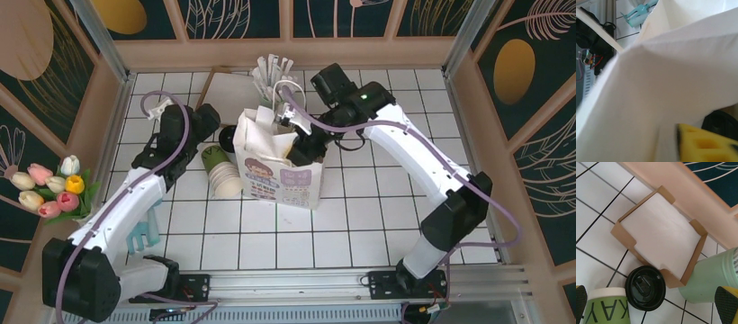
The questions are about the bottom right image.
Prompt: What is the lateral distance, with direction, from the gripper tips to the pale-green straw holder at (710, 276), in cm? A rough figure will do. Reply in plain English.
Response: Taken left-right from the claw, the pale-green straw holder at (710, 276) is located 12 cm right.

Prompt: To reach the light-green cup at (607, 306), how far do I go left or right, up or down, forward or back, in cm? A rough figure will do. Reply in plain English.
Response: Your fingertips get to the light-green cup at (607, 306) if you move the hand 6 cm left, 10 cm down and 6 cm forward.

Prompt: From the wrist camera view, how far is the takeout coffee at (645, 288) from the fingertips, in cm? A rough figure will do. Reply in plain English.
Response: The distance from the fingertips to the takeout coffee at (645, 288) is 20 cm.

